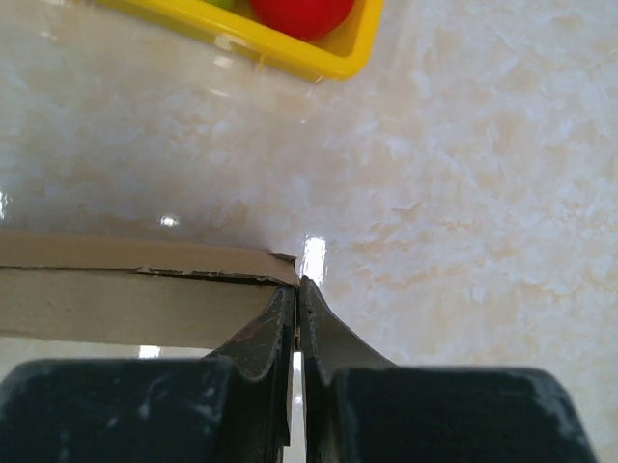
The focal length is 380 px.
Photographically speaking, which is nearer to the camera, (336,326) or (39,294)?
(336,326)

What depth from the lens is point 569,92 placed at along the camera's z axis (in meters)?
0.35

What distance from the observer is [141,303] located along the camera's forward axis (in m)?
0.14

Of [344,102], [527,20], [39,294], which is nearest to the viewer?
[39,294]

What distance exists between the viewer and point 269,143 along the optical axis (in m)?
0.29

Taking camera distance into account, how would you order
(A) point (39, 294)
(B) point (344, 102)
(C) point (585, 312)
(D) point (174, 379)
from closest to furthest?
(D) point (174, 379), (A) point (39, 294), (B) point (344, 102), (C) point (585, 312)

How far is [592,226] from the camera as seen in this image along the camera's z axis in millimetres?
363

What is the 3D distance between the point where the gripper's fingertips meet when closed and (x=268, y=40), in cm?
15.7

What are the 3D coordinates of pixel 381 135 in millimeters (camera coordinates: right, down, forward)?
(60, -81, 309)

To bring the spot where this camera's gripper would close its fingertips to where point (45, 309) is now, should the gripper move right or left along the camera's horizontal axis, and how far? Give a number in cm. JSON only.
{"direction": "left", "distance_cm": 9.5}

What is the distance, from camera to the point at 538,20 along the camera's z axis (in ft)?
1.11

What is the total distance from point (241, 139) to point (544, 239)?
0.946 feet

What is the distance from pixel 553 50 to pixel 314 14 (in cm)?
24.8

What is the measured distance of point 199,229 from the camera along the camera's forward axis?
28.0 cm

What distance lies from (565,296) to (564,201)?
91mm

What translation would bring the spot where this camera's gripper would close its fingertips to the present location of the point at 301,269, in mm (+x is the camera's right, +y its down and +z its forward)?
(-2, 7, 150)

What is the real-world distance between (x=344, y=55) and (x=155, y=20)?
0.13 m

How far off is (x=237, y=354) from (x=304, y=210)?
0.737 feet

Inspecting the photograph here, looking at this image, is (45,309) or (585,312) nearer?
(45,309)

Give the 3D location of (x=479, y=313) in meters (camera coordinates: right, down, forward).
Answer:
(0.153, 0.071, 0.338)

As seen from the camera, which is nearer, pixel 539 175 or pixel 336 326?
pixel 336 326

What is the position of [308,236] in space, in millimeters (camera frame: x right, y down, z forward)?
(0, 2, 299)

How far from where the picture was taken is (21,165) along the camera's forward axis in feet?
0.82

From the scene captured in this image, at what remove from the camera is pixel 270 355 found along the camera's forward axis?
0.252 feet

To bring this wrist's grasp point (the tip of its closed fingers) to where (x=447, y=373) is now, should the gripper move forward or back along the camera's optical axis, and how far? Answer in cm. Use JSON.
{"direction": "back", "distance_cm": 11.6}

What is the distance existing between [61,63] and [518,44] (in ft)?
1.21

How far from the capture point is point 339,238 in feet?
1.00
